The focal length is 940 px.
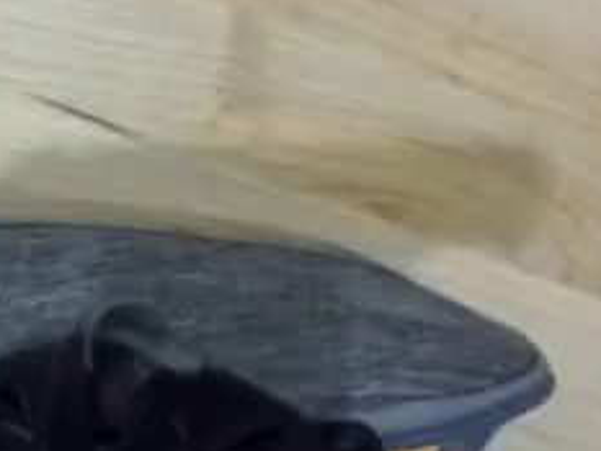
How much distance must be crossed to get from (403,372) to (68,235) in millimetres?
89

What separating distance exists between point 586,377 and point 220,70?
0.146 meters

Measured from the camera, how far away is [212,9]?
28.6 cm

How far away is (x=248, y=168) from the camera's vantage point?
0.287 m

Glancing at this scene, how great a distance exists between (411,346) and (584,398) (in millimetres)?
103

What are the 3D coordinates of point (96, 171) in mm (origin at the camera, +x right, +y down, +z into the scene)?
(-60, -16, 277)

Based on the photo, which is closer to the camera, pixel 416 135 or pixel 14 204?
pixel 14 204

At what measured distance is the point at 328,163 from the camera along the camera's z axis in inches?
11.53

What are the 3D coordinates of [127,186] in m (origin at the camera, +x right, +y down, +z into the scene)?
(-0.051, -0.012, 0.279)

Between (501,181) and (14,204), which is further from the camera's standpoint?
(501,181)

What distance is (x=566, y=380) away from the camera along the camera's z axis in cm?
30.8

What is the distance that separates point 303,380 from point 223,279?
32 millimetres

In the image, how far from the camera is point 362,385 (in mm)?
223

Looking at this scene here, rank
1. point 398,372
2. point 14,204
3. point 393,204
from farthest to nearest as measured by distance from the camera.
point 393,204 > point 14,204 > point 398,372

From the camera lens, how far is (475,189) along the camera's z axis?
30.3cm

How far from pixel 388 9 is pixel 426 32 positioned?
0.045ft

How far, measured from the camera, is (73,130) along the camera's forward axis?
27.5 cm

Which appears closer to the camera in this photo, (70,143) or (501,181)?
(70,143)

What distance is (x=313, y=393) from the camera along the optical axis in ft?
0.723

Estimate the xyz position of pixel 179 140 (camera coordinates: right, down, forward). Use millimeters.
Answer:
(-36, -26, 283)

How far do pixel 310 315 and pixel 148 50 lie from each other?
0.334 feet

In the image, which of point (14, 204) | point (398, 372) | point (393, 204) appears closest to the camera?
point (398, 372)

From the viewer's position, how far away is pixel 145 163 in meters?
0.280
